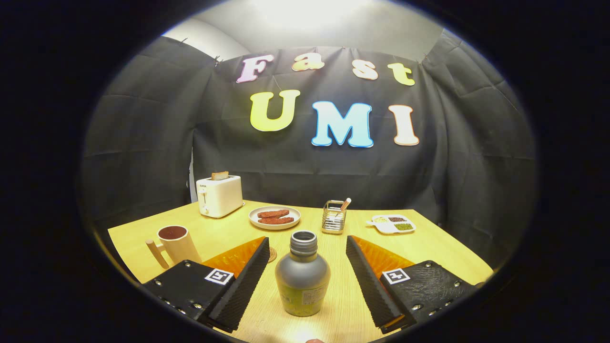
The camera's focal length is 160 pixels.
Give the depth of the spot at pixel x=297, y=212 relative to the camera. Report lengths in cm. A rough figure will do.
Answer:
58 centimeters
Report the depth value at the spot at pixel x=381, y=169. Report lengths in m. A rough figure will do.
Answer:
0.73 meters
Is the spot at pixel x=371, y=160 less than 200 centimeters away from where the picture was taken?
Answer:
yes
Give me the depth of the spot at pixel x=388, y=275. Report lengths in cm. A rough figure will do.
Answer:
7 centimeters
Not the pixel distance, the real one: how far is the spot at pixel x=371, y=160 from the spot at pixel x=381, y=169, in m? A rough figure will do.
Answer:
0.07 meters
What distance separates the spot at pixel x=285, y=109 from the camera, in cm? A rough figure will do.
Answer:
80 centimeters
